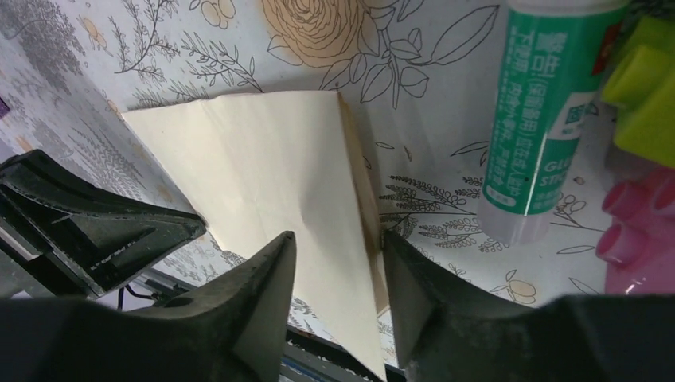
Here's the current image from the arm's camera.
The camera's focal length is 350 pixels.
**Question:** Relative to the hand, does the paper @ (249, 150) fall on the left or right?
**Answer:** left

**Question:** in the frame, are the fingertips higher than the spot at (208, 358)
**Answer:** yes

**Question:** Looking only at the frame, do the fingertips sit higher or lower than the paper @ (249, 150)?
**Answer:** lower

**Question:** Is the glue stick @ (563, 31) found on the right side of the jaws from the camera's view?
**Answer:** yes

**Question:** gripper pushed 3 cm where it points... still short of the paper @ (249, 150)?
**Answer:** yes

